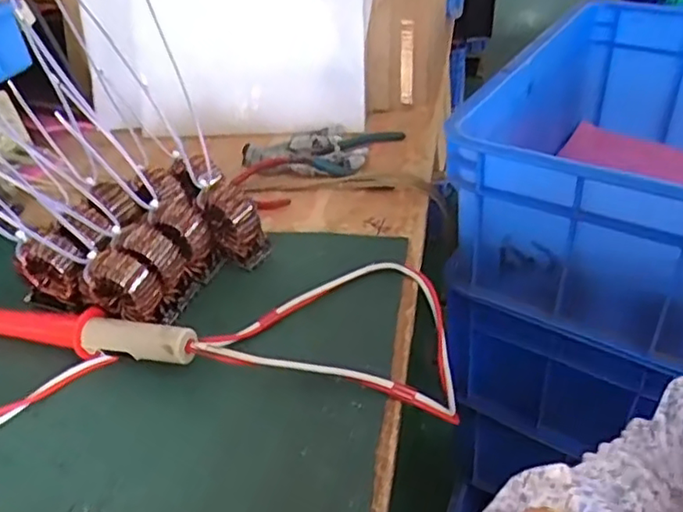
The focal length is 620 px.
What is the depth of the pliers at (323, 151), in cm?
77.2
